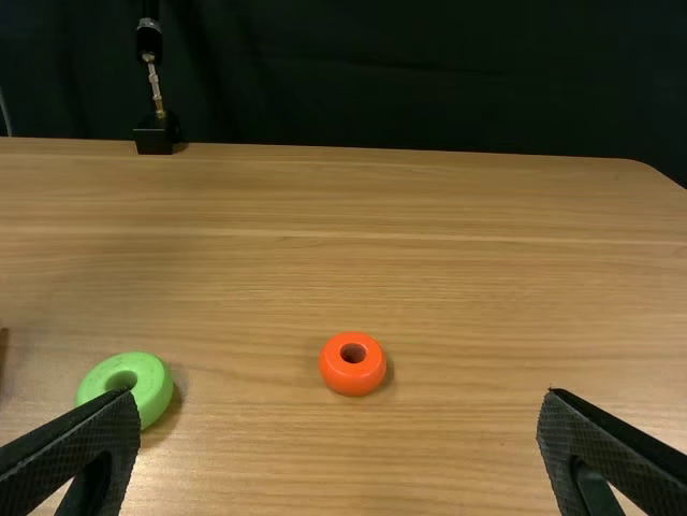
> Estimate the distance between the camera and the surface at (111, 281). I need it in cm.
34.9 cm
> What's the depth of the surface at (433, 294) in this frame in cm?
35.2 cm
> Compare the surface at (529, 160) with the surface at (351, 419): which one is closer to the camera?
the surface at (351, 419)
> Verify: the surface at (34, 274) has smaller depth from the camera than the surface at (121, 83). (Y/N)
Y
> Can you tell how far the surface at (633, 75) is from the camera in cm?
62.3 cm
